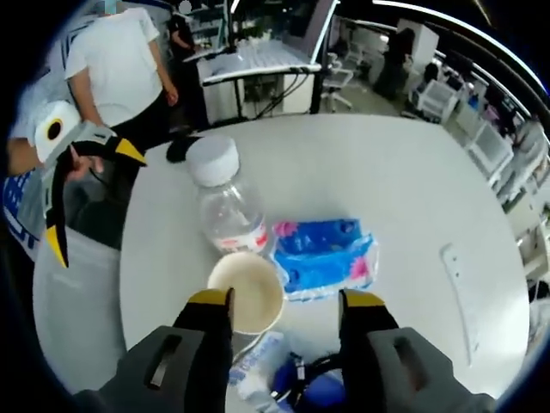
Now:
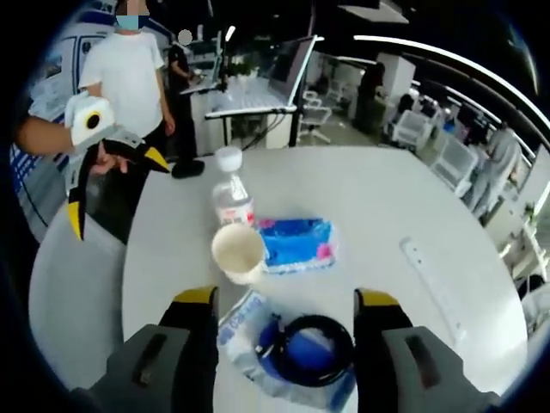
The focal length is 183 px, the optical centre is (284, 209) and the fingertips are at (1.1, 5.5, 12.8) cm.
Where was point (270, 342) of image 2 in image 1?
[286, 387]
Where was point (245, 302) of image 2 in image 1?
[257, 344]
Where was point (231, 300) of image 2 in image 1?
[240, 344]
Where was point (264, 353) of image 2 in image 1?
[279, 397]
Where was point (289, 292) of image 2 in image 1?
[313, 323]
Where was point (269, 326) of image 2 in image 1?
[286, 365]
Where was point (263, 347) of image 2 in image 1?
[278, 392]
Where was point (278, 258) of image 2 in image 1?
[301, 280]
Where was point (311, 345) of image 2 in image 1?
[332, 385]
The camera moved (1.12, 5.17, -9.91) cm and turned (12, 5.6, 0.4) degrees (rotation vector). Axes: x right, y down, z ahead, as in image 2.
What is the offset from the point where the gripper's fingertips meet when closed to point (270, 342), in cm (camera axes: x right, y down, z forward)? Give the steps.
In image 1: (286, 387)
Lens distortion: too large to triangulate
Depth ≈ 18.5 cm
Right of the camera ≈ -1.8 cm
Down from the camera ≈ 16.8 cm
From the fingertips = (right, down, depth) − fingertips = (-1.8, 16.8, 18.5) − (1.1, 5.5, 12.8) = (-2.9, 11.3, 5.7) cm
Between the fingers? no
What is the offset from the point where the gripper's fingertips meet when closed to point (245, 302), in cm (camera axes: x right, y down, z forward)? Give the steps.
In image 1: (257, 344)
Lens distortion: too large to triangulate
Depth ≈ 22.0 cm
Right of the camera ≈ -5.3 cm
Down from the camera ≈ 12.5 cm
From the fingertips = (right, down, depth) − fingertips = (-5.3, 12.5, 22.0) − (1.1, 5.5, 12.8) = (-6.4, 7.0, 9.2) cm
Between the fingers? no
